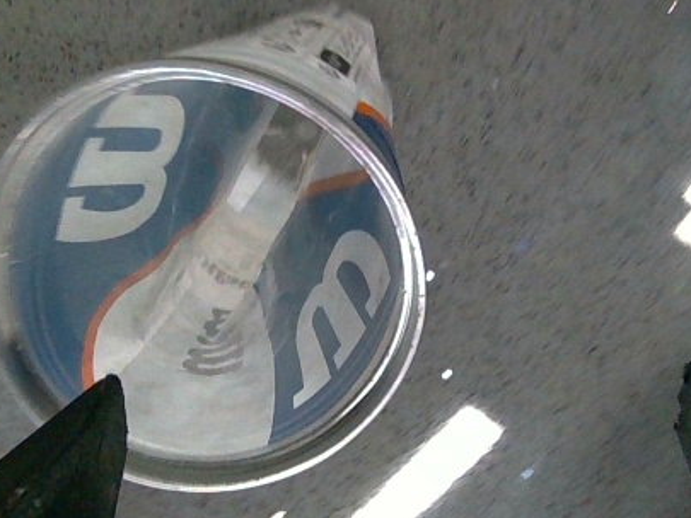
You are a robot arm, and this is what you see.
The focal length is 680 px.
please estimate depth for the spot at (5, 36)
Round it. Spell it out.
thirty centimetres
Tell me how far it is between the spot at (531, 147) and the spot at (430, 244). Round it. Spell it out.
six centimetres
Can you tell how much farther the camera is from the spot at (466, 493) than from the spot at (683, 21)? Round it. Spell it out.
seven centimetres
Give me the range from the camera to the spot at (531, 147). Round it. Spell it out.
thirty-one centimetres
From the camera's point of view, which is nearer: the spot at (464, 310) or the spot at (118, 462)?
the spot at (118, 462)
